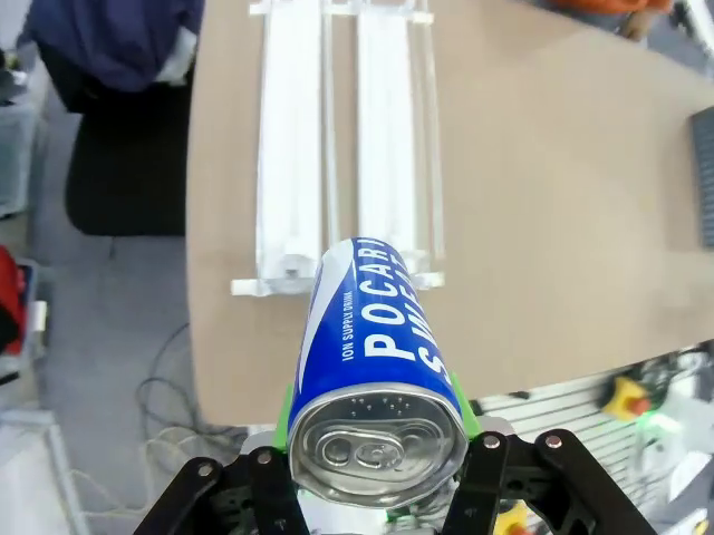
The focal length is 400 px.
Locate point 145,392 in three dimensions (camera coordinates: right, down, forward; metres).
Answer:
(-0.788, 0.378, 1.274)

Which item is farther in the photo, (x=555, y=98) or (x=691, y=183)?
(x=691, y=183)

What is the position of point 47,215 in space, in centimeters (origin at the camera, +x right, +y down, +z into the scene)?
(-120.7, -27.5, 118.3)

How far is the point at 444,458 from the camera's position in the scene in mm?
109

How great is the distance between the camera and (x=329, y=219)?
1.524 feet

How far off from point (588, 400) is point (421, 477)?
78.3 cm

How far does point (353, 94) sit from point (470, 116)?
16.0 centimetres

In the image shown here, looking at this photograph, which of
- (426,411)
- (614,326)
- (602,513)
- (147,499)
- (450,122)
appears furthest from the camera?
(147,499)

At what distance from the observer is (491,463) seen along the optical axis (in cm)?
9.1

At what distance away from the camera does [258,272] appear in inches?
17.69

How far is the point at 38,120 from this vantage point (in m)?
1.037

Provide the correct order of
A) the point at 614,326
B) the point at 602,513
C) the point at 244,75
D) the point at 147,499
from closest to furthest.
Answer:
the point at 602,513 < the point at 244,75 < the point at 614,326 < the point at 147,499

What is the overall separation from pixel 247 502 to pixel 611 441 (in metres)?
0.929

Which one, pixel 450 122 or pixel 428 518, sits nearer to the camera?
pixel 450 122

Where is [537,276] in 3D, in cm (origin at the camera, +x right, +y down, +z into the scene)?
(24.1, -1.5, 52.8)

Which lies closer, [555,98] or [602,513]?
[602,513]

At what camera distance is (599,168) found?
0.544 m

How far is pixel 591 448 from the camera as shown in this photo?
739 millimetres

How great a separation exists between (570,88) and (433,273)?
1.260ft

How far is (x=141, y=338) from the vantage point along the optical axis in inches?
50.01

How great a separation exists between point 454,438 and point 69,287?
1.566m

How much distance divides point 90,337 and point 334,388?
4.940 feet

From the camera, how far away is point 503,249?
0.515 m
